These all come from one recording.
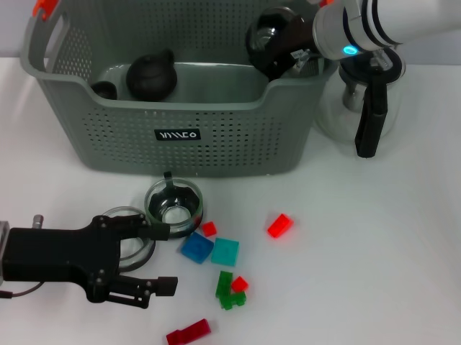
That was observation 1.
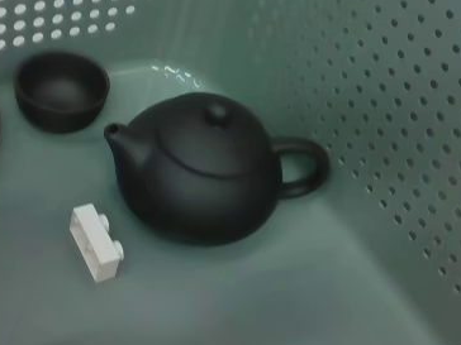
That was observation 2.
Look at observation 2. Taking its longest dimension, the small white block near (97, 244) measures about 3.7 cm.
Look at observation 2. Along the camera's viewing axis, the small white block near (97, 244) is 34.9 cm out.
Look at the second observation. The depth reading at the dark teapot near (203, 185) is 35.8 cm.
